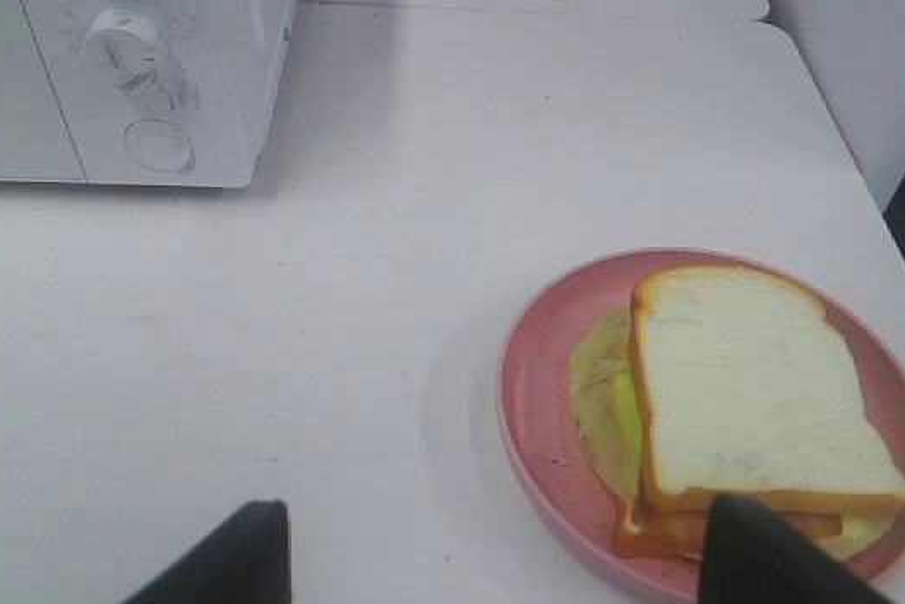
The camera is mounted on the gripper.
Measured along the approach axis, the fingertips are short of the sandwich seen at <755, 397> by 9.6 inches.
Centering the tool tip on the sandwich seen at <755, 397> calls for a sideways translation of 4.7 inches to the right.
